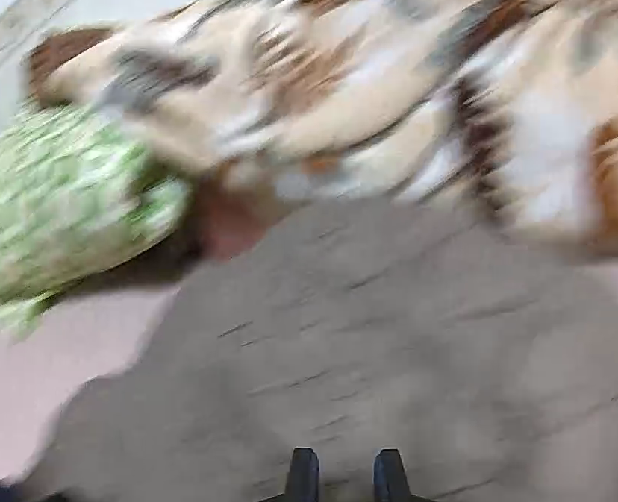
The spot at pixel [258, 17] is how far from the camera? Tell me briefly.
Somewhere near 18.5 inches.
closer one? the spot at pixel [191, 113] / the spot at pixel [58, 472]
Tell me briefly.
The spot at pixel [58, 472] is closer to the camera.
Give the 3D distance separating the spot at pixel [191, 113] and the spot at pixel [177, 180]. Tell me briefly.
Roughly 3.7 inches.
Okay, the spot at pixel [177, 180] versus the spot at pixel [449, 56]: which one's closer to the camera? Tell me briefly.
The spot at pixel [449, 56] is nearer.
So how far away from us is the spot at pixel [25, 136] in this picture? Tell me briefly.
20.5 inches from the camera.
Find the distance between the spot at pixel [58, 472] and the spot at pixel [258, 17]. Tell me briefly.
~18.6 inches
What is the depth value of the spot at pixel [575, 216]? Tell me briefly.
About 13.1 inches from the camera.
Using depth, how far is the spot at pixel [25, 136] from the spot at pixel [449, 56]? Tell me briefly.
roughly 20.4 inches
